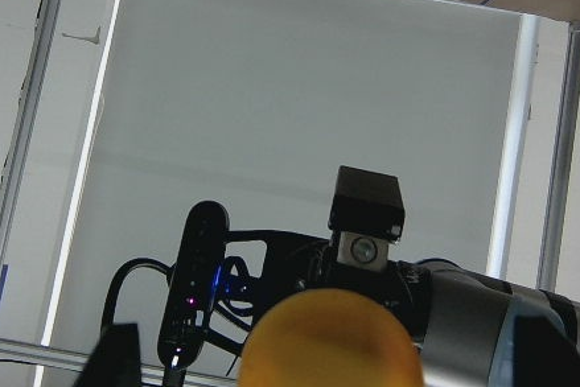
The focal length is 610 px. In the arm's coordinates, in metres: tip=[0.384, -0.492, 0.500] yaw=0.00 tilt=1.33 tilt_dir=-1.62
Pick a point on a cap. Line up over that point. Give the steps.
Cap: at (334, 365)
Going straight down, the gripper lands: above the image
Error right in the image ≈ 0.001 m
Error up in the image ≈ 0.024 m (measured parallel to the ground, though from here the point appears below the landing spot)
Image right, in the arm's axes = (cos(yaw), sin(yaw)) = (cos(0.00), sin(0.00)) = (1.000, 0.000)
Image up, in the arm's axes = (-sin(yaw), cos(yaw)) = (0.000, 1.000)
Move = error right × image right + error up × image up = 0.001 × (1.000, 0.000) + 0.024 × (0.000, 1.000) = (0.001, 0.024) m
New position = tip + move = (0.384, -0.492) + (0.001, 0.024) = (0.385, -0.468) m
Distance to move = √(0.001² + 0.024²) = 0.024 m
Lined up before the move (within 0.02 m)? 0.024 ≥ 0.02, so no
